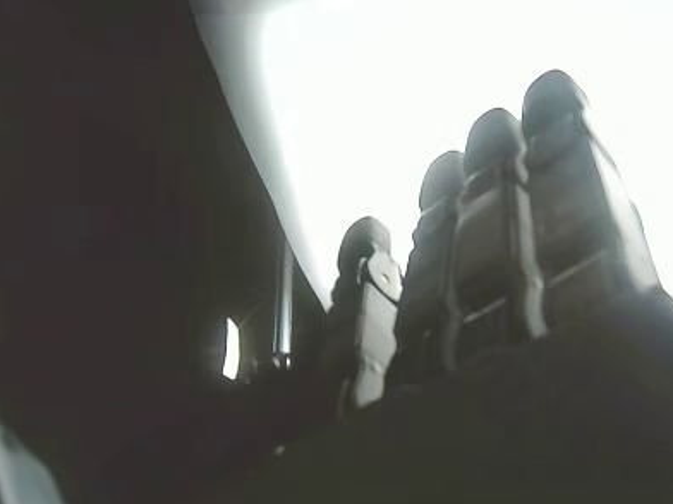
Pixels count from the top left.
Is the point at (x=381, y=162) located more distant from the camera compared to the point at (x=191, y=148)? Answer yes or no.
No
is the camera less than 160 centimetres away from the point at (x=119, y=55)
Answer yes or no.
Yes
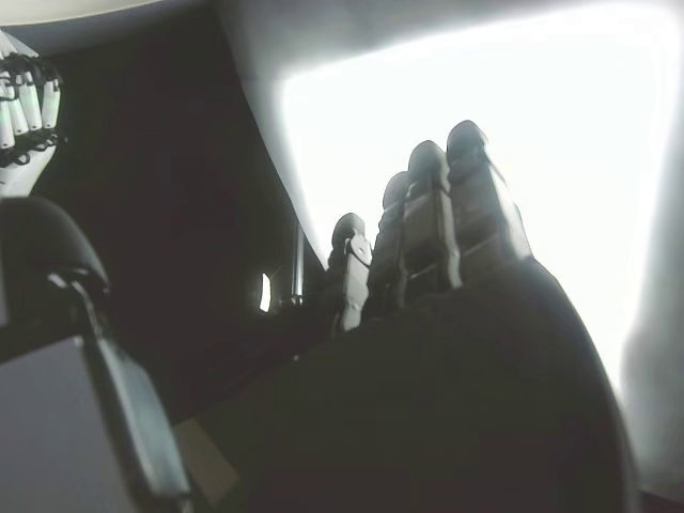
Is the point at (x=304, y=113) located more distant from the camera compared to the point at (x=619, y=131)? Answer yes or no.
Yes
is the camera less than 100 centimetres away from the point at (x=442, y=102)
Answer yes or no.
Yes
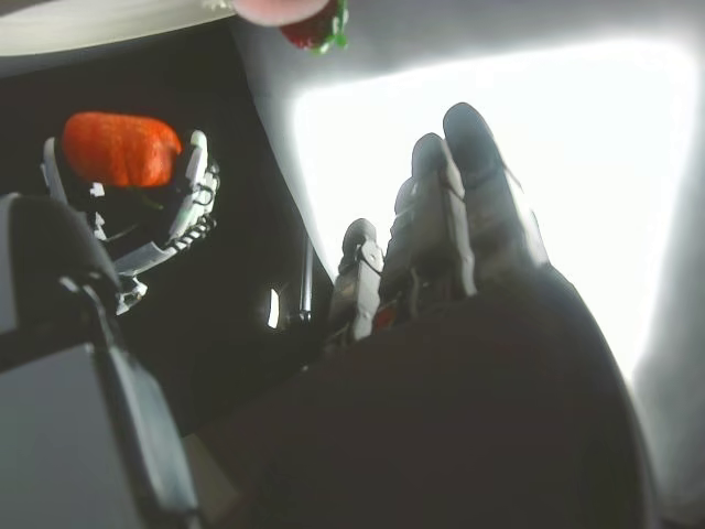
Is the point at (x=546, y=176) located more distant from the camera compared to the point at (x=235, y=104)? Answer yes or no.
No
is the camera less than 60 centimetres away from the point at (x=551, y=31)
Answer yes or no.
Yes
